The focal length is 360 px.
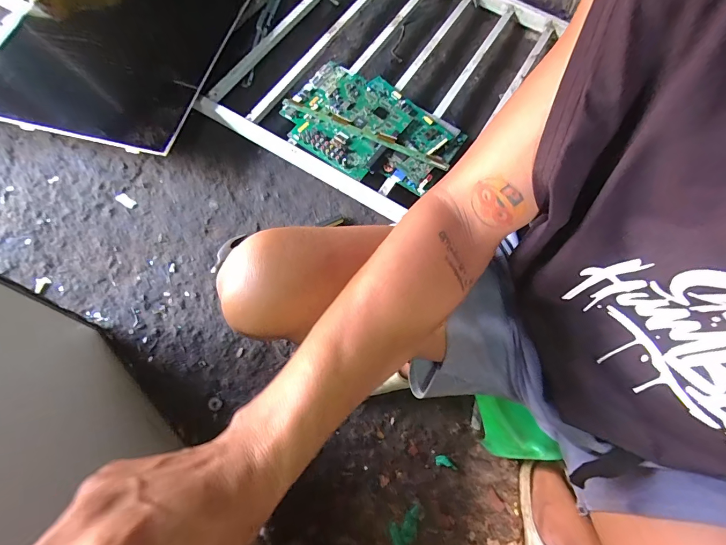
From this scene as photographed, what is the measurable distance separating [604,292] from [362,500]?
555 mm

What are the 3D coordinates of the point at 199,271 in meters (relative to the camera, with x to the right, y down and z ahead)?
(-0.353, -0.002, 0.776)

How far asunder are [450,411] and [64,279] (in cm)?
84.2

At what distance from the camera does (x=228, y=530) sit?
182 mm

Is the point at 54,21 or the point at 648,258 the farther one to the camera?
the point at 54,21

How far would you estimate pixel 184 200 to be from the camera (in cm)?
82.6

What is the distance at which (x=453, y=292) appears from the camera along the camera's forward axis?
0.962ft

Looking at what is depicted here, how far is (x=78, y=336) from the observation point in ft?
2.145

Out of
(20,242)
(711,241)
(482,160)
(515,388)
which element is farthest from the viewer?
(20,242)

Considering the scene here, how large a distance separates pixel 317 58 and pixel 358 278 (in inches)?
33.35

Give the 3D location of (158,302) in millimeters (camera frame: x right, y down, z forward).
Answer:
(-427, 62, 751)

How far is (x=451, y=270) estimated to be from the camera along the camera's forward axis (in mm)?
289

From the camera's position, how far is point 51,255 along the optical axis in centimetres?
77.8

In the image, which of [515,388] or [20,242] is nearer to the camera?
[515,388]

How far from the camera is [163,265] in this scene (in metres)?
0.777

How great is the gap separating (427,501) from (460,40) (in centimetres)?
112.6

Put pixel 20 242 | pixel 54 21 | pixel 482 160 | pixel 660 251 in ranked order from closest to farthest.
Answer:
pixel 660 251 < pixel 482 160 < pixel 20 242 < pixel 54 21

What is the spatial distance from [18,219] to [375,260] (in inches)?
36.82

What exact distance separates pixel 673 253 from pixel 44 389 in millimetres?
856

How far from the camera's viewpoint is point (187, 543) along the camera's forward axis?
16.7 centimetres

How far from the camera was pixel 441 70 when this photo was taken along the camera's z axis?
0.990 metres

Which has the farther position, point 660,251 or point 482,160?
point 482,160

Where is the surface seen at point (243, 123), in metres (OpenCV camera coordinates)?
(-0.274, -0.341, 0.824)
